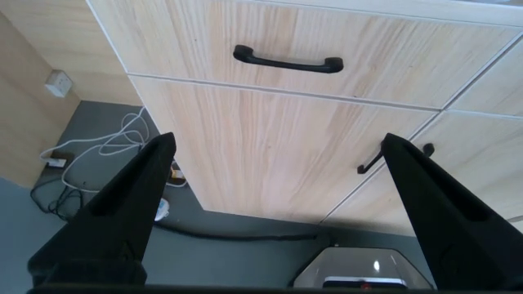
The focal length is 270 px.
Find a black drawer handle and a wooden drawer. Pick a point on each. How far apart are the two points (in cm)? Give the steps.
Black drawer handle: pixel (243, 52), depth: about 31.2 cm
Wooden drawer: pixel (413, 58), depth: about 30.7 cm
Difference across the image: about 19.2 cm
Depth difference = 31.2 - 30.7 = 0.5 cm
Distance = sqrt(difference across the image^2 + depth difference^2) = sqrt(19.2^2 + 0.5^2) = 19.2 cm
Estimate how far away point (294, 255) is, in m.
1.004
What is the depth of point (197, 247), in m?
0.996
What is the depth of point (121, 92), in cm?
115.2
